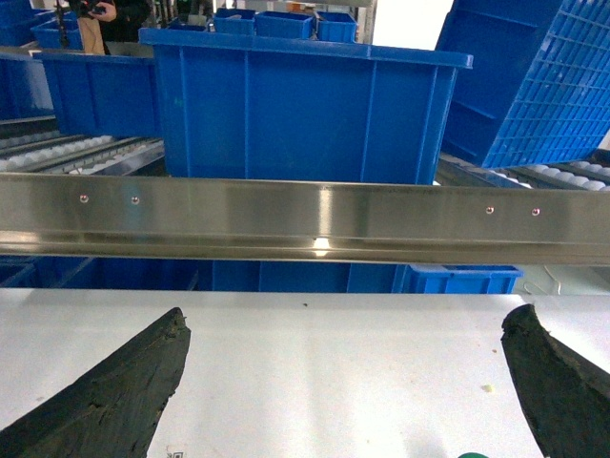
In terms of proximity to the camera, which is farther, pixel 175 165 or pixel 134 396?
pixel 175 165

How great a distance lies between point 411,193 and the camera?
0.429 metres

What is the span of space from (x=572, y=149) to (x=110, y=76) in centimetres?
105.2

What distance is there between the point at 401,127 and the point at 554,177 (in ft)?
1.568

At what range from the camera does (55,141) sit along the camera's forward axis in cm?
86.2

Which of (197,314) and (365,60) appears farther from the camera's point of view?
(197,314)

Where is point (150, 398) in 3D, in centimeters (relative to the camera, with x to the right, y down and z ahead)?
(-3.5, 3.6, 8.4)

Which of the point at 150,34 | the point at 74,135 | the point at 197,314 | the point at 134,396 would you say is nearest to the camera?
the point at 134,396

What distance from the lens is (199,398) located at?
38.1cm

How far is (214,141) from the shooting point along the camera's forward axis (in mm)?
433

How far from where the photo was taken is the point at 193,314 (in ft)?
1.602

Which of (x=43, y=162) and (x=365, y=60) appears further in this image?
(x=43, y=162)

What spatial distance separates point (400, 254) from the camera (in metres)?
0.456

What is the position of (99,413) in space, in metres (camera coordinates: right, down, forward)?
(-0.038, 0.032, 0.069)

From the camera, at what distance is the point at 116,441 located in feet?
0.244

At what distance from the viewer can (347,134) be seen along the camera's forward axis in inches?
16.92

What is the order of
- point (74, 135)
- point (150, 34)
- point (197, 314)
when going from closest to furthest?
1. point (150, 34)
2. point (197, 314)
3. point (74, 135)

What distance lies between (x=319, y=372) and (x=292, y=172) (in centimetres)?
23.1

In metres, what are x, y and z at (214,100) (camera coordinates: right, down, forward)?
(-0.103, -0.150, 0.411)

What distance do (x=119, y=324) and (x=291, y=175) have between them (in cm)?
27.9

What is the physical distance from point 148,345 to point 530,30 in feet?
2.355

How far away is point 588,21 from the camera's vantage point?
1.999 feet
